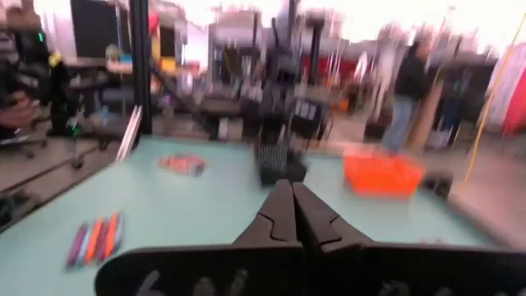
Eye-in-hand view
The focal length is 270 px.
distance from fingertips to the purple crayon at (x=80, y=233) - 40 cm.
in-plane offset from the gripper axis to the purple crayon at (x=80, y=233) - Left 28 cm and down 19 cm.
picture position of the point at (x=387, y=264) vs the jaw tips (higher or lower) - Lower.
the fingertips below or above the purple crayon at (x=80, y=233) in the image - Above.
